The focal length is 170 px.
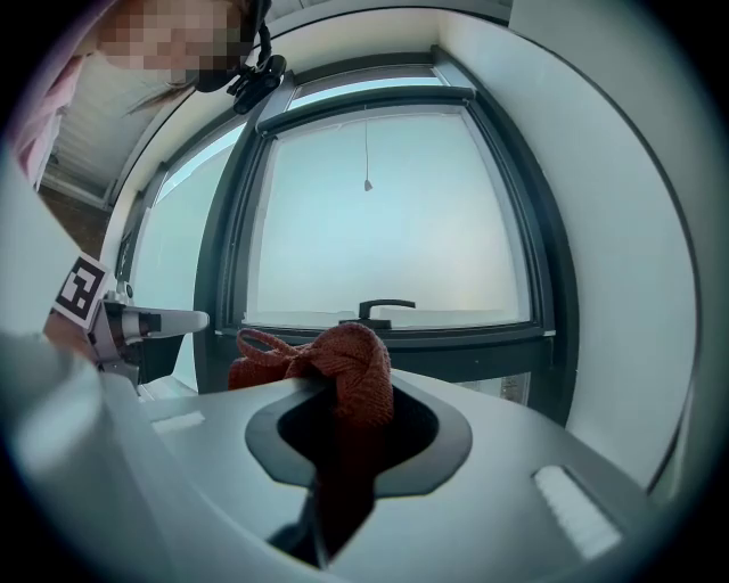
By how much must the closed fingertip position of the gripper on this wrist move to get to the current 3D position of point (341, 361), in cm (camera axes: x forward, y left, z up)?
(-2.9, 0.4, 1.7)

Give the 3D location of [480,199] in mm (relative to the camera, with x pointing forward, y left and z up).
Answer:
(392, -320, 234)

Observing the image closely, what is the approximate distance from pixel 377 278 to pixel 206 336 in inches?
19.69

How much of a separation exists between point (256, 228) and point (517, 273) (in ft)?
2.537

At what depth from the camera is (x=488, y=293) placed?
1.182 feet

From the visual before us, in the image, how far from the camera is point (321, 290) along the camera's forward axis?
1.439ft

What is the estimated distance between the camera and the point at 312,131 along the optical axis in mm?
538

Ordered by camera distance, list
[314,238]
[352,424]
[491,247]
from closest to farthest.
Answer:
[352,424] < [491,247] < [314,238]

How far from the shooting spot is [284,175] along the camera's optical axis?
53.2 cm

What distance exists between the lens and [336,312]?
16.60 inches

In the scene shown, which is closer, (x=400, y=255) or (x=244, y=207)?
(x=400, y=255)

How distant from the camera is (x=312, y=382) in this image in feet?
0.255

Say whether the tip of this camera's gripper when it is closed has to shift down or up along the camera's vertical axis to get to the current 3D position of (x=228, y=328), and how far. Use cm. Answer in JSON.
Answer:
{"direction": "down", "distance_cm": 6.8}

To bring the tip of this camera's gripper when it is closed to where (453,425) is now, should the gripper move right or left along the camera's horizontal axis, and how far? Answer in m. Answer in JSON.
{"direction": "right", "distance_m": 0.039}

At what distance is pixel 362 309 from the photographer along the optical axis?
14.90 inches

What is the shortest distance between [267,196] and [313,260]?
0.334 m

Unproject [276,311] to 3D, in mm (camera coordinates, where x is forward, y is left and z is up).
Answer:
(459, 250, -76)

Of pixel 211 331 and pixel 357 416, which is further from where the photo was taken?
pixel 211 331

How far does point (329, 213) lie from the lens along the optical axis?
18.44 inches

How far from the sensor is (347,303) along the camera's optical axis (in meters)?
0.420

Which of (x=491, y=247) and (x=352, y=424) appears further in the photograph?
(x=491, y=247)

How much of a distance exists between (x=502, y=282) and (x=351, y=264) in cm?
38.3

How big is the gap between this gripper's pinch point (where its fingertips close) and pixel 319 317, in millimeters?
340

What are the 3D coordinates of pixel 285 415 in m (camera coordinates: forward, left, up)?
(0.051, 0.028, -0.047)

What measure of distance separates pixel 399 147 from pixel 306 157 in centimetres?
32.7

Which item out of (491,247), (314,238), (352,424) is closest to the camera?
(352,424)

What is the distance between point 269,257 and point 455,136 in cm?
73.3
